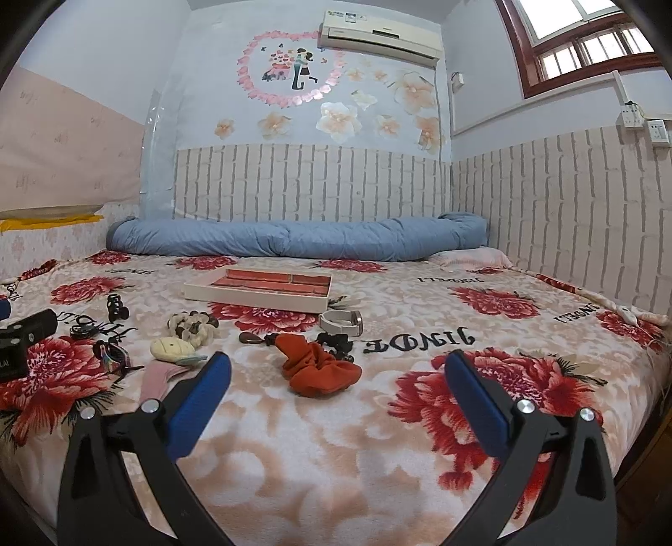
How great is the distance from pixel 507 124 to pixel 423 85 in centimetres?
77.2

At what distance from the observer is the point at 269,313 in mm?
497

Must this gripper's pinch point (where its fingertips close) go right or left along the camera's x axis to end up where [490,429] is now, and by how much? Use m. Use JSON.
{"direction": "right", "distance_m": 0.050}

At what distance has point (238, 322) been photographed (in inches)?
17.31

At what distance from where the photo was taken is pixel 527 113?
791 mm

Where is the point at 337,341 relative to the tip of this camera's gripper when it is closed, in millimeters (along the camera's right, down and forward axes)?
(-1, 60, 242)

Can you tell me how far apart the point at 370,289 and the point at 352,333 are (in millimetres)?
275

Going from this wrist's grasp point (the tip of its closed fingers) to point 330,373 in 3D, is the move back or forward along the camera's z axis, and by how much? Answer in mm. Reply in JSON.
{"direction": "forward", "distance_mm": 116}

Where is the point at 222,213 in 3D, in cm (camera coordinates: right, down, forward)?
(-69.6, -38.1, 144.3)

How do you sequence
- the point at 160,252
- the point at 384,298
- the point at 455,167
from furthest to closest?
the point at 455,167
the point at 160,252
the point at 384,298

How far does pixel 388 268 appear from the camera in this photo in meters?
1.00

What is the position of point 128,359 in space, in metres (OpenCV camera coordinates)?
(-0.269, 0.108, 0.240)

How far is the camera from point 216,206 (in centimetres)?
142.7

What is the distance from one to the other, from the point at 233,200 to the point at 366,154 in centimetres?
86.9

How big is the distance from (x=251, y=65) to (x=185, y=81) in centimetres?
48.0

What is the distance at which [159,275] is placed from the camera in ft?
2.27

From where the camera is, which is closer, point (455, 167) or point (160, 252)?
point (160, 252)

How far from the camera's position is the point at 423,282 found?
804 mm

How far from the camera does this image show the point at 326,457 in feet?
0.55

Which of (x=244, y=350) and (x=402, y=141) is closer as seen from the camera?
(x=244, y=350)

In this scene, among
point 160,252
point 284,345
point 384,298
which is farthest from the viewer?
point 160,252

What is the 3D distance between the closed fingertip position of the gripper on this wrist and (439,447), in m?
0.15

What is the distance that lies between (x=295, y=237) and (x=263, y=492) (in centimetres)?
105.0

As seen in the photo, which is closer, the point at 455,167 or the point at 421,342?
the point at 421,342

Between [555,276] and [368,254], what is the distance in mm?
837

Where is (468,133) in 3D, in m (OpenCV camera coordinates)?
(0.836, -0.904, 1.316)

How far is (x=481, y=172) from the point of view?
125.0 centimetres
